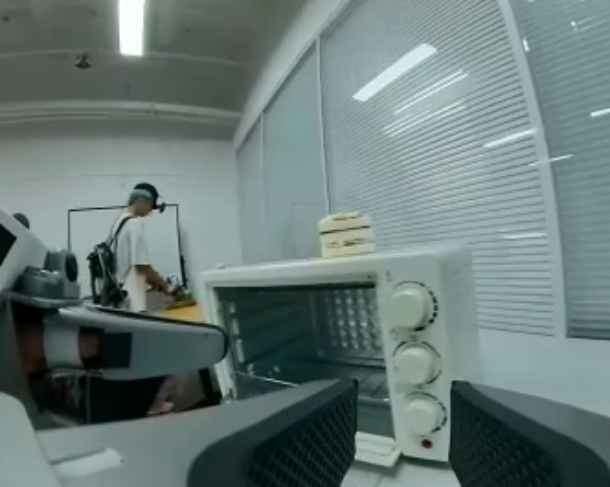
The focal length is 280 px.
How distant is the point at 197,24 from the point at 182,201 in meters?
1.93

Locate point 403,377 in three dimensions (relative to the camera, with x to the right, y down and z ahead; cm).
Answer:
(9.2, 13.8, 25.1)

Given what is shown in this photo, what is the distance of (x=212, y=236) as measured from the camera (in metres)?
3.38

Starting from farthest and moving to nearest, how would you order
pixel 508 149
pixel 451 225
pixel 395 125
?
pixel 395 125 → pixel 451 225 → pixel 508 149

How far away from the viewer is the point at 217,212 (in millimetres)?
3452

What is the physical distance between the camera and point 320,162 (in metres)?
1.54

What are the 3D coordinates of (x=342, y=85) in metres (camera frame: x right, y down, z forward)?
(0.151, -0.806, 1.316)

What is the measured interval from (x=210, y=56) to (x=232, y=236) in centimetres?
216.1

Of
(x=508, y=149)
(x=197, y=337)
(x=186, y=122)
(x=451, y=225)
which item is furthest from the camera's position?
(x=186, y=122)

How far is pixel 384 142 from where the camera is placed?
105.1 centimetres

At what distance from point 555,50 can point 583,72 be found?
0.332 ft

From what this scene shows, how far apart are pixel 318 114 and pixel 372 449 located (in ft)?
5.24

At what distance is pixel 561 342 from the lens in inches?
17.15

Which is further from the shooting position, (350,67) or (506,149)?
(350,67)

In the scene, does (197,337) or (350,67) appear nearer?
(197,337)

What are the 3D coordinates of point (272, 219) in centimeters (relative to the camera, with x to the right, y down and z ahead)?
(-26.2, -19.2, 231.9)

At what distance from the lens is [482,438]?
0.07 meters

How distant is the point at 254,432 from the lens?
0.07 m

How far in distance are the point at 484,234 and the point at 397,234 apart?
1.231 feet

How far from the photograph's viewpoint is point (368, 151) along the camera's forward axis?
1149mm

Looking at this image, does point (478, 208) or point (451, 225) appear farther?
point (451, 225)

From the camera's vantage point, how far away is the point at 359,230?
1.435ft

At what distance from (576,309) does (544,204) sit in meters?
0.28
